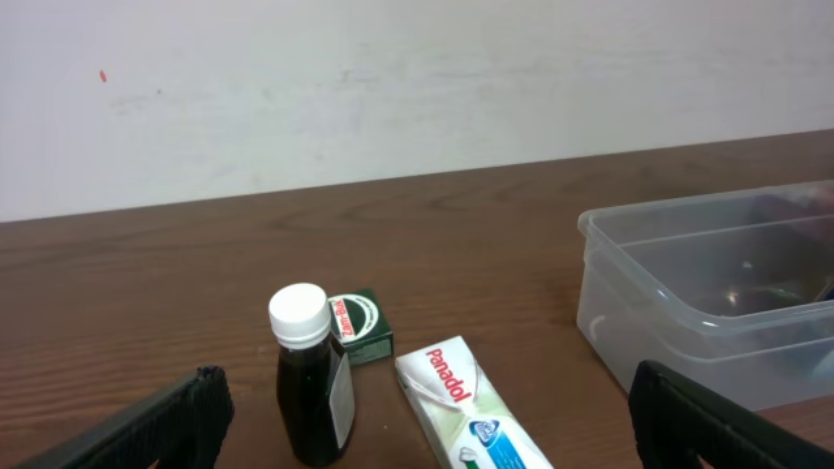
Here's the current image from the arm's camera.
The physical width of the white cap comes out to 2.8 centimetres.
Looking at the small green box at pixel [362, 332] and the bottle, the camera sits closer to the bottle.
